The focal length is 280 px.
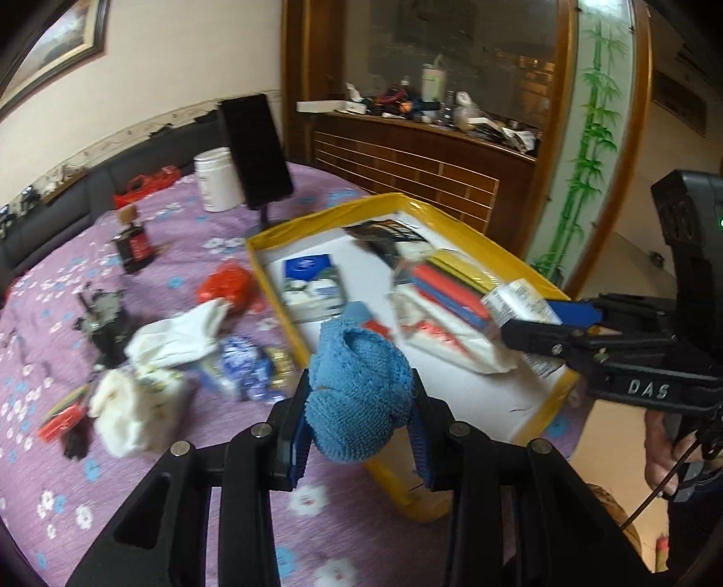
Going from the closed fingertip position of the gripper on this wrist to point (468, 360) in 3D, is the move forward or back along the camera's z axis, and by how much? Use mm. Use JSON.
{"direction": "forward", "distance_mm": 73}

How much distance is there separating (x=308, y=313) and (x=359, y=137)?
105.4cm

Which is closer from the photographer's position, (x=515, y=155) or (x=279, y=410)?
(x=279, y=410)

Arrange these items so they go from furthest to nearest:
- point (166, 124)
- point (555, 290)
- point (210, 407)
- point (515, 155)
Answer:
point (166, 124)
point (515, 155)
point (555, 290)
point (210, 407)

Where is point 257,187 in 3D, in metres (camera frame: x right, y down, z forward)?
(-0.130, -0.148, 0.313)

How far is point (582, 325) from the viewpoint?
0.477ft

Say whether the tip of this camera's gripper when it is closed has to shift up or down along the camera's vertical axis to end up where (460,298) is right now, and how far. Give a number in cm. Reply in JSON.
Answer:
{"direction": "up", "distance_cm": 3.9}

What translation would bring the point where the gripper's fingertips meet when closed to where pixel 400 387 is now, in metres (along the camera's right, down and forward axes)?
(0.014, -0.007, -0.041)

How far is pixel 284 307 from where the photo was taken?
239 mm

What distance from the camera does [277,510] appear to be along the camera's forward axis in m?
0.135

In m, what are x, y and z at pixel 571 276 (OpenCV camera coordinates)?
(0.754, -0.099, 0.779)

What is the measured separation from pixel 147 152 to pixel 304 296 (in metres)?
1.497

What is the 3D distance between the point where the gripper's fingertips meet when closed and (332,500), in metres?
0.091

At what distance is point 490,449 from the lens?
6.5 centimetres

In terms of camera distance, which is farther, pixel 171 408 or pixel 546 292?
pixel 546 292

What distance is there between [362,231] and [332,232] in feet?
0.178

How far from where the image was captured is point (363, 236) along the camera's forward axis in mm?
304

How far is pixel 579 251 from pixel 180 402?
43.87 inches

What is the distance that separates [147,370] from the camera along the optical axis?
0.585ft

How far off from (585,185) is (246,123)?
0.964 m

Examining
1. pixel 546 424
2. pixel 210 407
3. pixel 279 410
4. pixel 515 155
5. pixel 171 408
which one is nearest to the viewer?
pixel 279 410

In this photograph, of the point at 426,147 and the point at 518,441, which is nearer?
the point at 518,441

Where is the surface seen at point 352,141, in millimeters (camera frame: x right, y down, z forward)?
(-36, -709, 1066)

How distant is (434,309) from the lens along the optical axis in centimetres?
20.1

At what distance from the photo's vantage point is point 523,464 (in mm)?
61

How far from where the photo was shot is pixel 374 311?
0.265 meters

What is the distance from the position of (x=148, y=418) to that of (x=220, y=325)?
5.04 inches
